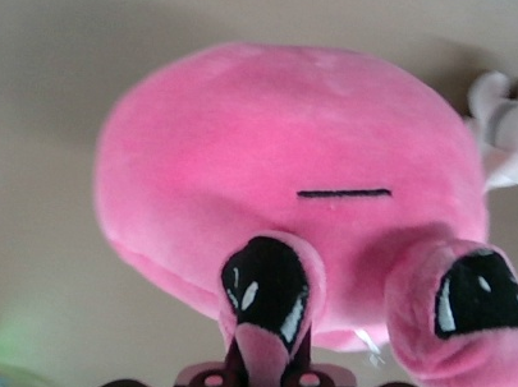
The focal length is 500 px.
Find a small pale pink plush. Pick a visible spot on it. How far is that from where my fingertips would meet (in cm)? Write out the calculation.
Where the fingertips would meet: pixel (273, 362), depth: about 16.4 cm
Small pale pink plush: pixel (293, 188), depth: about 17.5 cm
Forward = object depth - fingertip depth = 17.5 - 16.4 = 1.1 cm
Right of the fingertips: about 0.6 cm
Down from the fingertips: about -5.8 cm
Straight-line distance = sqrt(forward^2 + right^2 + down^2) = sqrt(1.1^2 + 0.6^2 + (-5.8)^2) = 5.9 cm
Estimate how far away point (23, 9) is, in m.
0.472
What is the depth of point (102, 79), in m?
0.509
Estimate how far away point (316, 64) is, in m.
0.212
